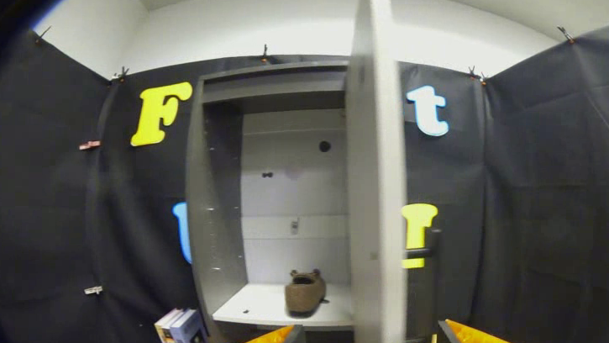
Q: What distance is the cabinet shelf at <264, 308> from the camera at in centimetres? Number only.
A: 57.2
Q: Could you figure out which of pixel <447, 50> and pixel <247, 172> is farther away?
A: pixel <447, 50>
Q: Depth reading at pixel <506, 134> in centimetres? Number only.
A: 93.6
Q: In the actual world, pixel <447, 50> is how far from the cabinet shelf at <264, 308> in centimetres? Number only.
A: 148.9
